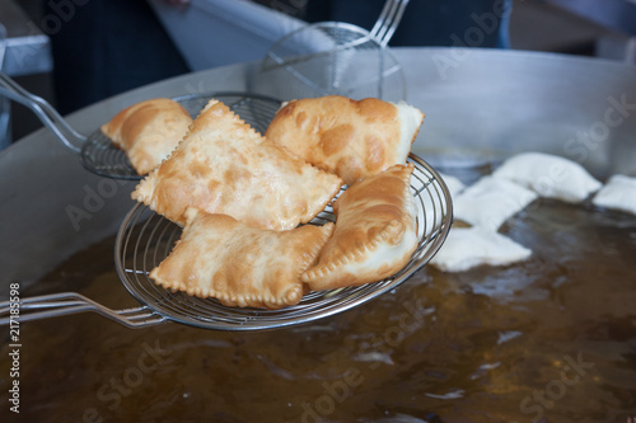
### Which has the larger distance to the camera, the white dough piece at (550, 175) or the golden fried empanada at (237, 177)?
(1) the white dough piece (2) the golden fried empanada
1

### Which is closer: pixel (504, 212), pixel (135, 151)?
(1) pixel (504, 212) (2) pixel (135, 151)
2

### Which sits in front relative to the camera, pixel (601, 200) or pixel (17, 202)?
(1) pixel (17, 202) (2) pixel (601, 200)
1

